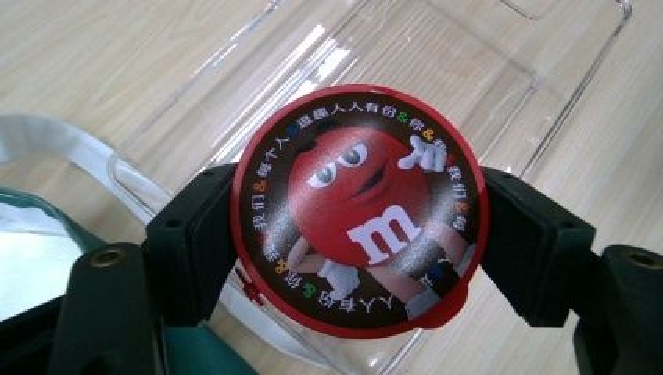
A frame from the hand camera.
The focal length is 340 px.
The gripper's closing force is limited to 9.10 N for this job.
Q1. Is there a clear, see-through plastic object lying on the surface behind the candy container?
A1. Yes, a clear plastic object lies on the surface behind it.

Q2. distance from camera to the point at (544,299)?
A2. 7.1 centimeters

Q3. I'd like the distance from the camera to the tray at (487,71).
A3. 26.8 centimeters

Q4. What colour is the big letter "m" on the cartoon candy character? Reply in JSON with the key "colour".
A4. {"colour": "white"}

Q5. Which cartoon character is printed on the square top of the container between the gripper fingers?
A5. The top is round, not square, and it shows a red M&M's candy character.

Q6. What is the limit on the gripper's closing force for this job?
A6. The gripper's closing force is limited to 9.10 N.

